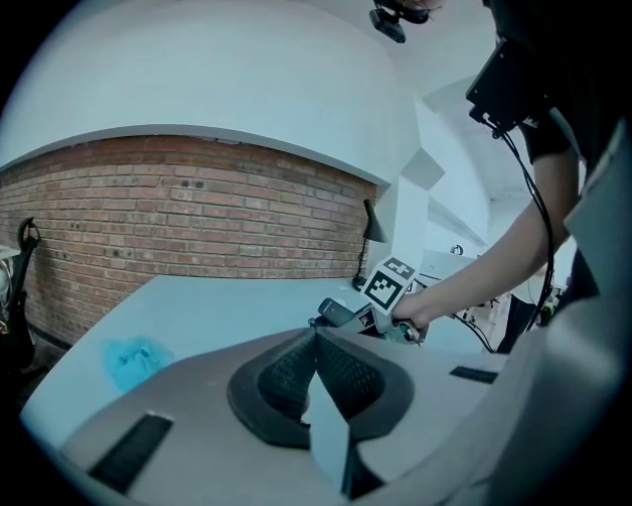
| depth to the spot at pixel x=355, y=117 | 71 centimeters |
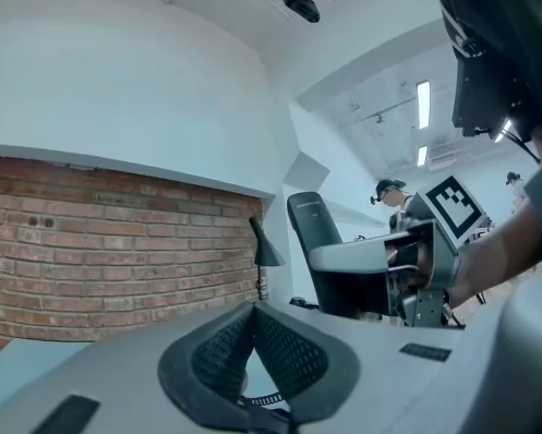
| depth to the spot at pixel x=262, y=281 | 98 centimeters |
